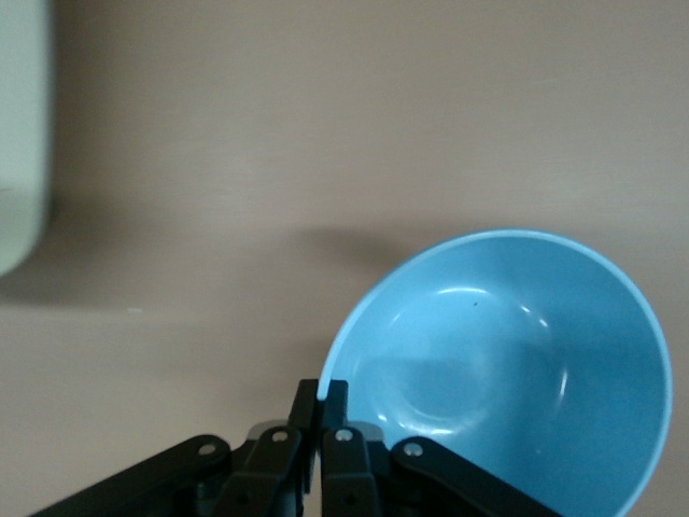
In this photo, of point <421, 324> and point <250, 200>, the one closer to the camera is point <421, 324>.
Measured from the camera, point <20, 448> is 10.1 inches away.
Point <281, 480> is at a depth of 3.7 inches.
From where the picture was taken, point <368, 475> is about 3.7 inches away.
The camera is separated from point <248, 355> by 9.9 inches.
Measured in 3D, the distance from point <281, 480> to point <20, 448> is 10.1 inches.
